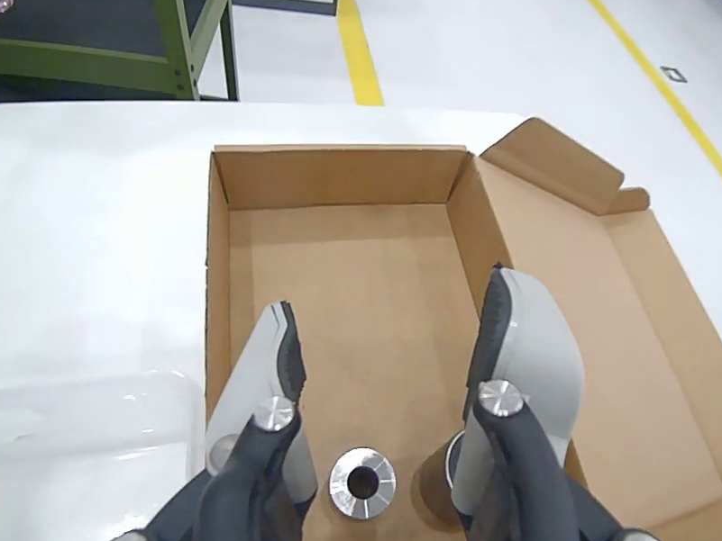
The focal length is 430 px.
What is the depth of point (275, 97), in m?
1.33
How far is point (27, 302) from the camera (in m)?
0.31
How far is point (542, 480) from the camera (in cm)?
7.4
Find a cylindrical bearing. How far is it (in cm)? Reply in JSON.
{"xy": [363, 484], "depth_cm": 25.3}
